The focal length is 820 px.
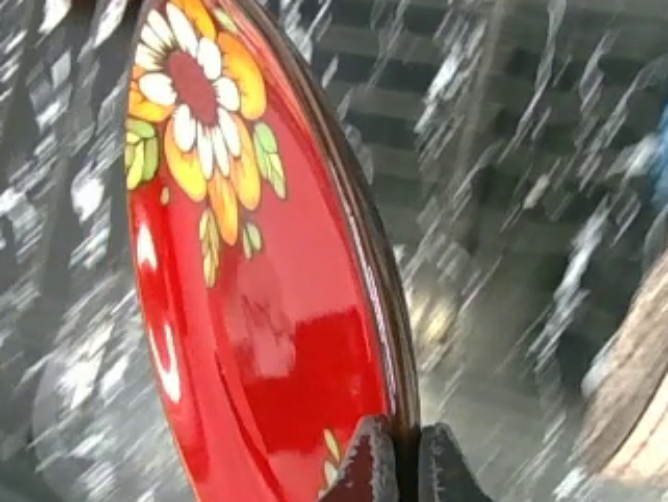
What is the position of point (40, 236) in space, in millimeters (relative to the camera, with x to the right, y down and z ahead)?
(-193, -8, 565)

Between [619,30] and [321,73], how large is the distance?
170 mm

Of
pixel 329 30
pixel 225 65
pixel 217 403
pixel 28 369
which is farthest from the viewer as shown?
pixel 28 369

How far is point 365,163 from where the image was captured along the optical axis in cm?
47.1

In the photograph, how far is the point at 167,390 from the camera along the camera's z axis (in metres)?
0.25

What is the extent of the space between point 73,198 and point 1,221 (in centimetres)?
6.3

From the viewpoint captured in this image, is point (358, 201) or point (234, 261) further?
point (234, 261)

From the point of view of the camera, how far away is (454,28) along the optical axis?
459 millimetres

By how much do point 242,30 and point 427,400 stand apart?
0.31 m

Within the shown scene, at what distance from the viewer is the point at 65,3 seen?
582mm

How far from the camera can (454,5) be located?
461 millimetres

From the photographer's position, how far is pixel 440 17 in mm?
464

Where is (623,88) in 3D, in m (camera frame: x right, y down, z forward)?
(0.149, -0.084, 0.415)

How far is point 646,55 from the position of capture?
1.353ft

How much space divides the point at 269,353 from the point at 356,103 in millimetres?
304

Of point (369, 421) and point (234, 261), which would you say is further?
point (234, 261)

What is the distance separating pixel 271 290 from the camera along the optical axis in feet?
0.62

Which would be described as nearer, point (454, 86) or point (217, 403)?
point (217, 403)

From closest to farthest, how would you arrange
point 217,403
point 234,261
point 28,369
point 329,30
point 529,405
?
1. point 234,261
2. point 217,403
3. point 529,405
4. point 329,30
5. point 28,369

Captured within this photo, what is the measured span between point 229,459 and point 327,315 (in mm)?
82

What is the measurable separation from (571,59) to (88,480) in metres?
0.39

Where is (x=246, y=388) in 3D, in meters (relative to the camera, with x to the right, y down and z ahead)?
(-0.023, 0.036, 0.214)

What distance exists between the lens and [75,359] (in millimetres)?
540
